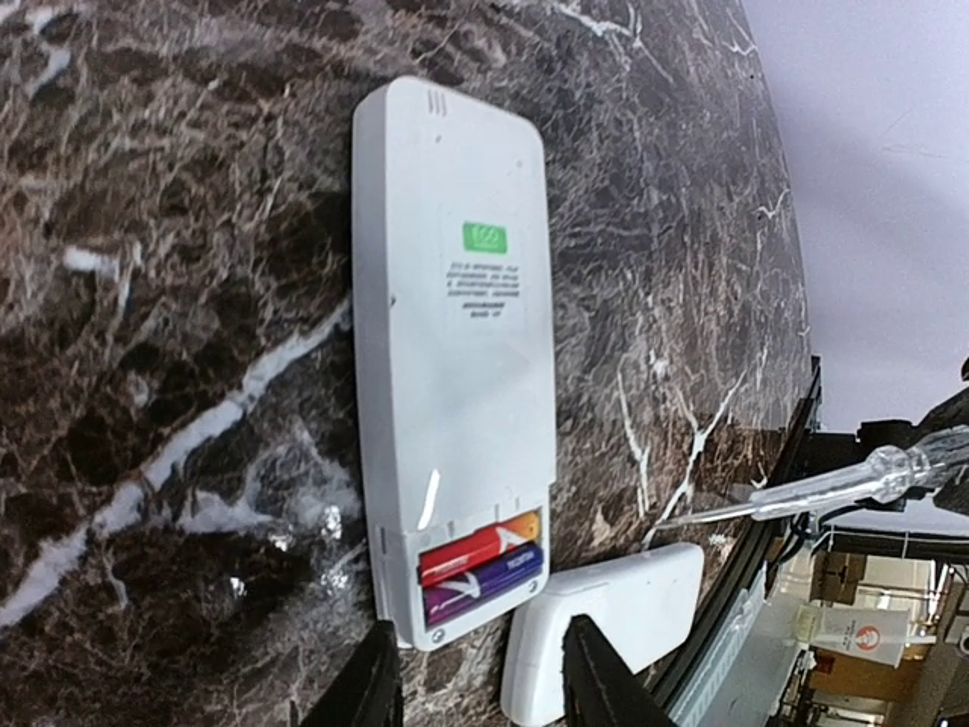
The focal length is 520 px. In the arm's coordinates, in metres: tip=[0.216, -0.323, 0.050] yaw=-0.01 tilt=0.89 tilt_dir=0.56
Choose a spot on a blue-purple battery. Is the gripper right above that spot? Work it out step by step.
Blue-purple battery: pixel (486, 582)
Spot straight below the gripper: (409, 606)
Offset right in the picture ≈ 0.025 m
Offset up in the picture ≈ -0.002 m
Picture right, in the arm's axes = (cos(yaw), sin(yaw)) = (cos(-0.01), sin(-0.01)) = (1.000, -0.010)
Picture up, in the arm's axes = (-sin(yaw), cos(yaw)) = (0.010, 1.000)
Move = offset right × picture right + offset up × picture up = 0.025 × (1.000, -0.010) + (-0.002) × (0.010, 1.000) = (0.025, -0.002) m
New position = tip + move = (0.216, -0.323) + (0.025, -0.002) = (0.241, -0.325) m
Distance to move = √(0.025² + (-0.002)²) = 0.025 m
Lined up (within 0.02 m)? 0.025 ≥ 0.02, so no
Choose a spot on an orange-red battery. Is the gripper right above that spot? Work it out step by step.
Orange-red battery: pixel (492, 541)
Spot straight below the gripper: (409, 606)
Offset right in the picture ≈ 0.027 m
Offset up in the picture ≈ 0.009 m
Picture right, in the arm's axes = (cos(yaw), sin(yaw)) = (cos(-0.01), sin(-0.01)) = (1.000, -0.010)
Picture up, in the arm's axes = (-sin(yaw), cos(yaw)) = (0.010, 1.000)
Move = offset right × picture right + offset up × picture up = 0.027 × (1.000, -0.010) + 0.009 × (0.010, 1.000) = (0.027, 0.009) m
New position = tip + move = (0.216, -0.323) + (0.027, 0.009) = (0.243, -0.314) m
Distance to move = √(0.027² + 0.009²) = 0.028 m
Lined up (within 0.02 m)? 0.028 ≥ 0.02, so no
